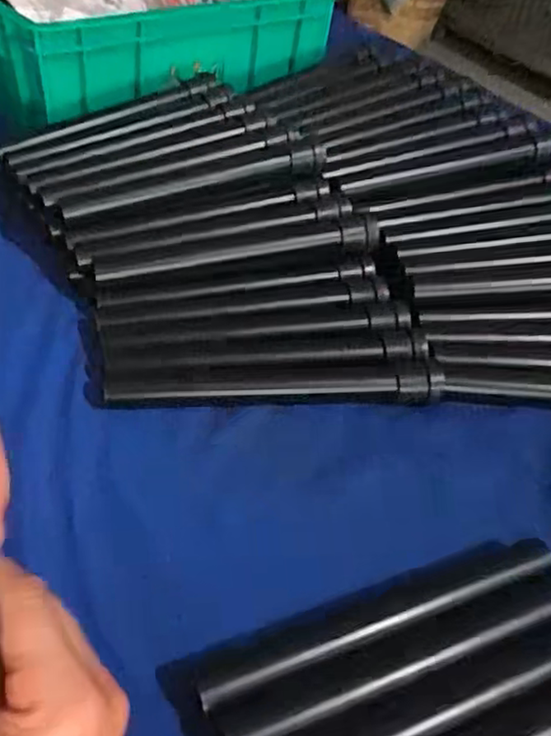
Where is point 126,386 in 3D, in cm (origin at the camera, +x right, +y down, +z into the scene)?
(-10.7, 1.3, 44.0)

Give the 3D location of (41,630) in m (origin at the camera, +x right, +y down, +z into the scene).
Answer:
(-0.084, 0.094, 0.216)

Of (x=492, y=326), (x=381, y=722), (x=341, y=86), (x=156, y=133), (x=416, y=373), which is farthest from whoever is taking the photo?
(x=341, y=86)

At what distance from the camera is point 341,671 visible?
1.019 feet

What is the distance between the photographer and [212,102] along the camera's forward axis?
643 mm

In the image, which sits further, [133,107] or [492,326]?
[133,107]

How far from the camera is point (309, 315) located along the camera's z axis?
51.6 centimetres

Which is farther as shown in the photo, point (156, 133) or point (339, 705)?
point (156, 133)

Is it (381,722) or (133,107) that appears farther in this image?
(133,107)

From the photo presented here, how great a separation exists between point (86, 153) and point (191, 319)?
0.20 m

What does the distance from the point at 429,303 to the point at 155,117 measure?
328 millimetres

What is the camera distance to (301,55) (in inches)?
32.05

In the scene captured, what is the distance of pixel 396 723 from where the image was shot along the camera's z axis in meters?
0.29

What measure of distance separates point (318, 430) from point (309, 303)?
122 millimetres

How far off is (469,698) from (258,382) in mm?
238

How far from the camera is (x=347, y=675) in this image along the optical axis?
310 millimetres

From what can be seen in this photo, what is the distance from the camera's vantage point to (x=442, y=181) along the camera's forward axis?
0.63 metres

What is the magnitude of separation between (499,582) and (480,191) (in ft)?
1.35

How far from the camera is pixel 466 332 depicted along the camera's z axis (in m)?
0.53

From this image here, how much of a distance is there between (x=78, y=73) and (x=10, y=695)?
2.015 feet

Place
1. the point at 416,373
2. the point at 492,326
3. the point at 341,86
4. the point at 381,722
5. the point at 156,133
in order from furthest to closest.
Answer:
the point at 341,86 > the point at 156,133 > the point at 492,326 > the point at 416,373 > the point at 381,722

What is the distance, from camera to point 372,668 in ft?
1.03

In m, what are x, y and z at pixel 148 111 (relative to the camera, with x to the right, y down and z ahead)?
(-0.127, -0.255, 0.627)
